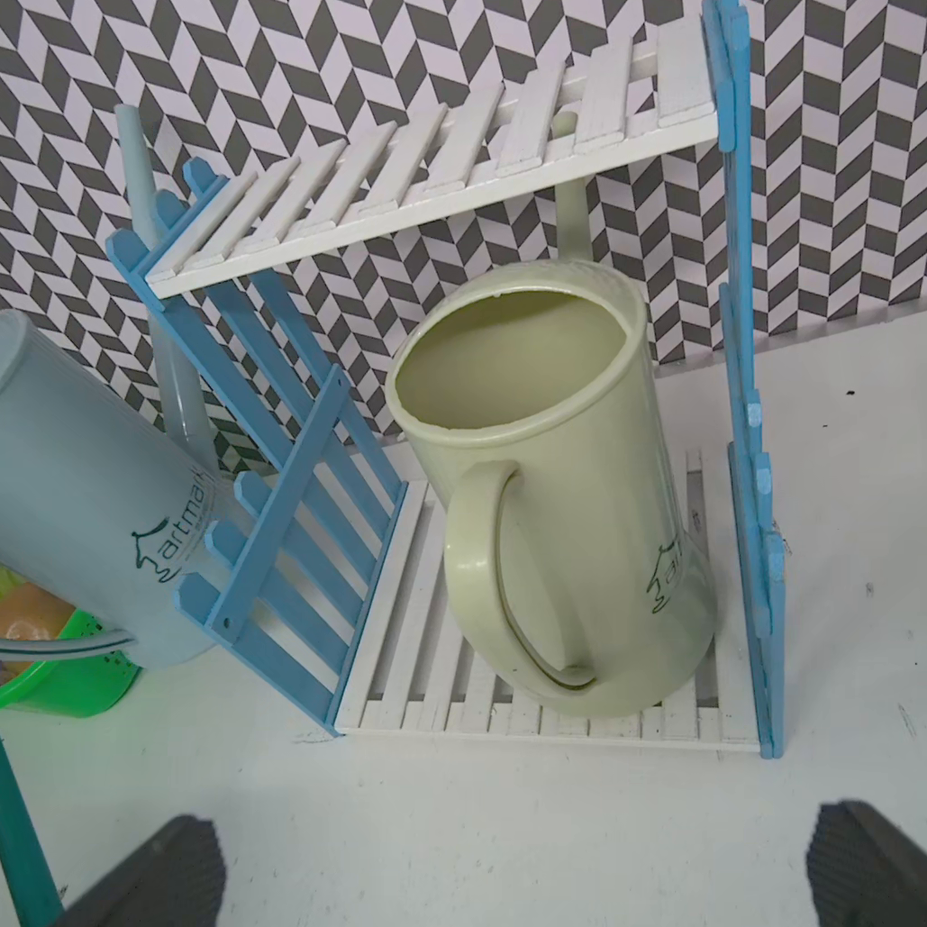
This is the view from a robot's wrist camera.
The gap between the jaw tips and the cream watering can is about 15.3 centimeters.
